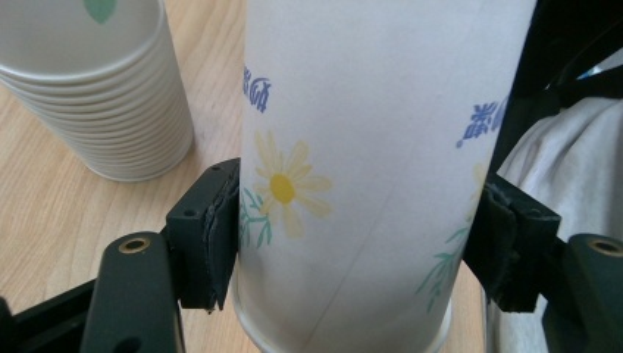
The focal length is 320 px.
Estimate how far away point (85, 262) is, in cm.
17.7
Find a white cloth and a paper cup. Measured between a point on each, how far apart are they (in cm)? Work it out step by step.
White cloth: at (563, 165), depth ≈ 23.2 cm
Paper cup: at (379, 77), depth ≈ 5.2 cm
Offset in the image plane ≈ 17.4 cm
Depth offset = 23.2 - 5.2 = 18.0 cm
Straight-line distance = √(offset in the image plane² + depth offset²) = √(17.4² + 18.0²) = 25.0 cm
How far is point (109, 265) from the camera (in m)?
0.062
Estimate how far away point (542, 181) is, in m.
0.236
